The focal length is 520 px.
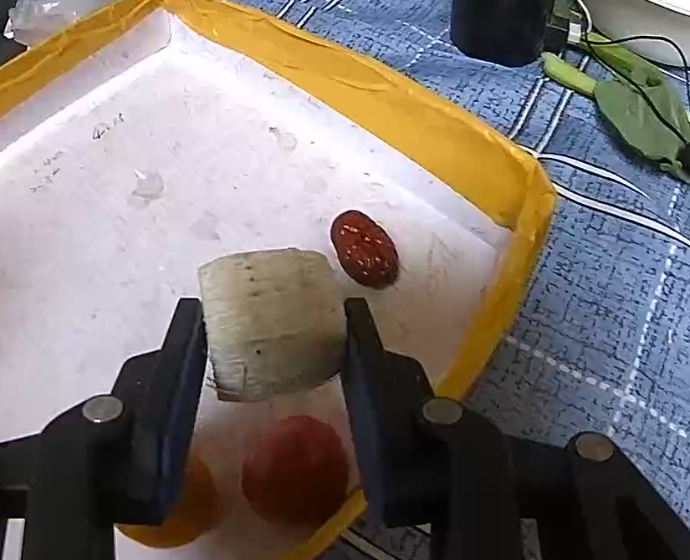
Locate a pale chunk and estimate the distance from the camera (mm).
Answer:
(270, 330), 103 mm

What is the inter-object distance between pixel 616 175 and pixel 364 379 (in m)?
0.18

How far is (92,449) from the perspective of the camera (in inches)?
2.64

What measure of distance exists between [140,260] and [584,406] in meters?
0.17

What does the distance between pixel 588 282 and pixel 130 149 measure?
8.09 inches

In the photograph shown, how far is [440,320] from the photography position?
0.586ft

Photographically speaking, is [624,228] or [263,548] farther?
[624,228]

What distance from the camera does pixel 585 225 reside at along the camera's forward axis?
0.648ft

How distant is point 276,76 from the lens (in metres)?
0.22

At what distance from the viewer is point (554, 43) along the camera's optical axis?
244 millimetres

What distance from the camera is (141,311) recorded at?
177 mm

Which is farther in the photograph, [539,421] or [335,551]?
[539,421]

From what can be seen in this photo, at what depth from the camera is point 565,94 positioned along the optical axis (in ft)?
0.77

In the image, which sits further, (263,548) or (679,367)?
(679,367)

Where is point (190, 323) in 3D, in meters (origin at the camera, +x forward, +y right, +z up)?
(0.102, -0.031, -0.010)

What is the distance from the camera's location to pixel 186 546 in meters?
0.14

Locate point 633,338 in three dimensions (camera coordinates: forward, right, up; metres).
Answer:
(0.171, 0.108, -0.026)

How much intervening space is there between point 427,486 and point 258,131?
0.18 m
